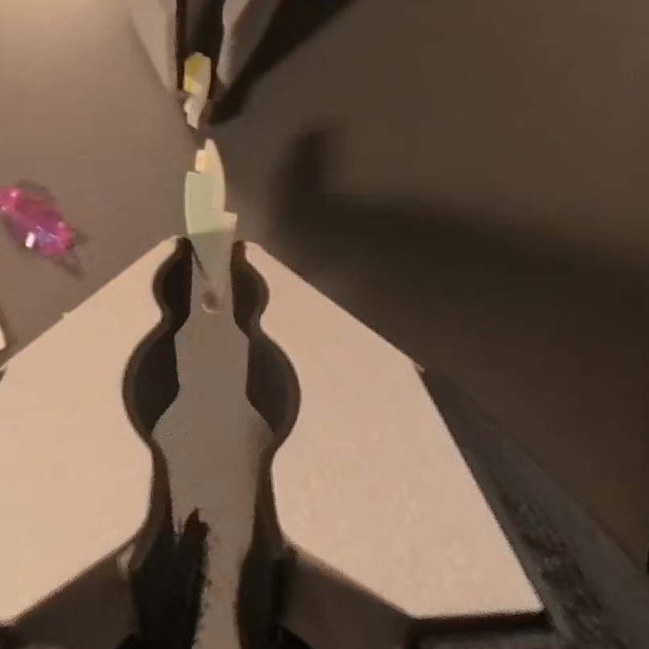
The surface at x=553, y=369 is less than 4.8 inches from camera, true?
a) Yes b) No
b
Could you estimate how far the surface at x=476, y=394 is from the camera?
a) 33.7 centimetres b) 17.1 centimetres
b
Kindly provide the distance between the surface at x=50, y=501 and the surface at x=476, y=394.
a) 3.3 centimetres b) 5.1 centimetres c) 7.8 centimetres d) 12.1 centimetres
d
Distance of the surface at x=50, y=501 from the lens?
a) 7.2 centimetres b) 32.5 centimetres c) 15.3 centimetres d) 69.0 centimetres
a
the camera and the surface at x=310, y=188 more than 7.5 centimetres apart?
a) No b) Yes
b
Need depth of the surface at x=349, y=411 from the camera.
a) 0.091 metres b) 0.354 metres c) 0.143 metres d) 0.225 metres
a
